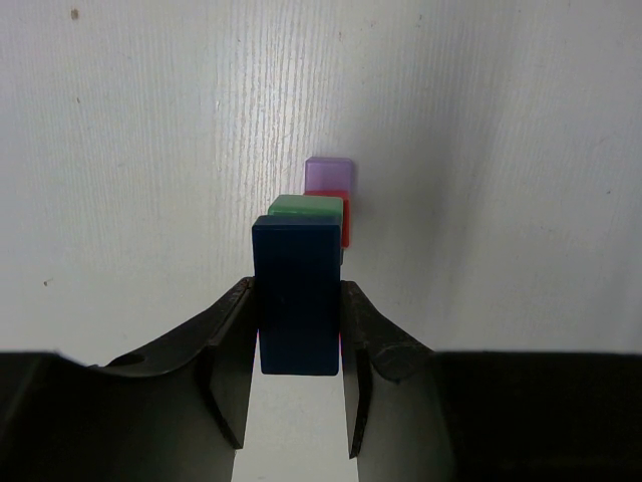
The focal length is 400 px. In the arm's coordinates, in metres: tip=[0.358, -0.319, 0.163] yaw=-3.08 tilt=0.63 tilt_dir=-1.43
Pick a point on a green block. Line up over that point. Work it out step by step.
Green block: at (288, 205)
Going straight down, the gripper lands at: (299, 289)
Error right in the picture ~ -0.006 m
Error up in the picture ~ 0.029 m
Picture right, in the arm's axes = (cos(yaw), sin(yaw)) = (cos(-3.08), sin(-3.08)) = (-0.998, -0.062)
Picture up, in the arm's axes = (-sin(yaw), cos(yaw)) = (0.062, -0.998)
Move = error right * picture right + error up * picture up = -0.006 * (-0.998, -0.062) + 0.029 * (0.062, -0.998) = (0.008, -0.029) m
Goal = tip + move = (0.358, -0.319) + (0.008, -0.029) = (0.366, -0.348) m
Distance to move = sqrt(0.008**2 + (-0.029)**2) = 0.030 m
Lined up to begin with (within 0.02 m)? 0.030 >= 0.02, so no
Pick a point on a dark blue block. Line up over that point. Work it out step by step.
Dark blue block: at (297, 250)
Going straight down, the gripper lands at: (299, 289)
Error right in the picture ~ 0.001 m
Error up in the picture ~ 0.018 m
Picture right, in the arm's axes = (cos(yaw), sin(yaw)) = (cos(-3.08), sin(-3.08)) = (-0.998, -0.062)
Picture up, in the arm's axes = (-sin(yaw), cos(yaw)) = (0.062, -0.998)
Move = error right * picture right + error up * picture up = 0.001 * (-0.998, -0.062) + 0.018 * (0.062, -0.998) = (0.000, -0.018) m
Goal = tip + move = (0.358, -0.319) + (0.000, -0.018) = (0.358, -0.337) m
Distance to move = sqrt(0.000**2 + (-0.018)**2) = 0.018 m
Lined up to begin with (within 0.02 m)? 0.018 < 0.02, so yes
